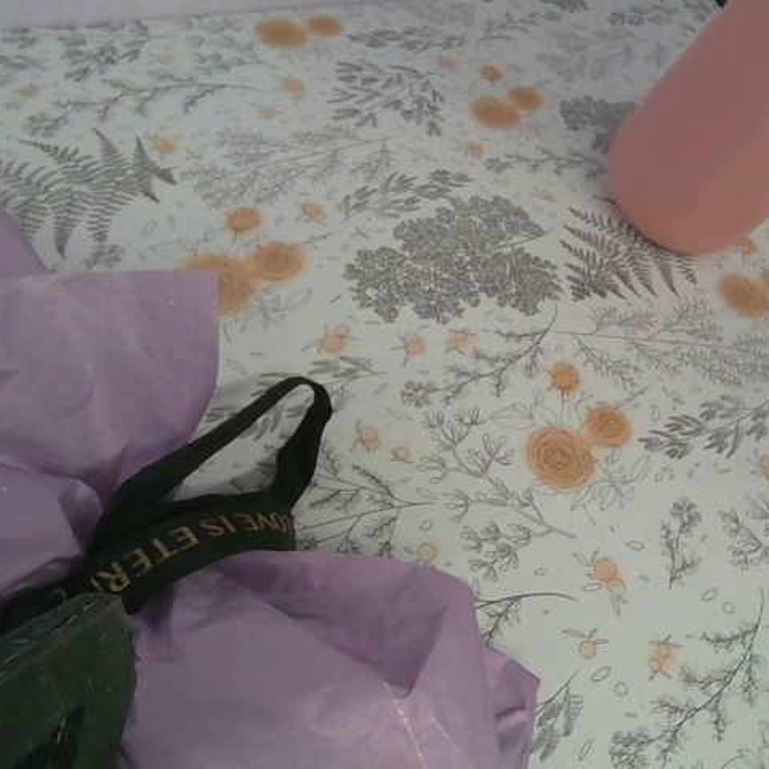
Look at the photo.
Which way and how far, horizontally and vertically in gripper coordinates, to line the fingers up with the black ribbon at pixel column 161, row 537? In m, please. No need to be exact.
0.10 m left; 0.08 m down.
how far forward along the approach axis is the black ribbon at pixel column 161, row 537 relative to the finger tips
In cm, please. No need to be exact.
13 cm.
